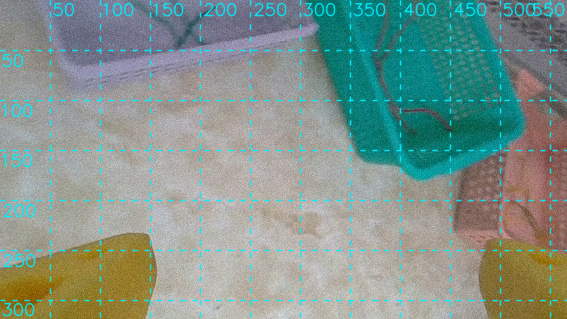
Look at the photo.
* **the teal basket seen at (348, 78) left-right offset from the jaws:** right 3.6 centimetres
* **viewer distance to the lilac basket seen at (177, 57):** 35.5 centimetres
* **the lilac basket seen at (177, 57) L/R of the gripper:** left
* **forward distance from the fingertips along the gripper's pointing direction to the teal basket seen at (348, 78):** 39.1 centimetres
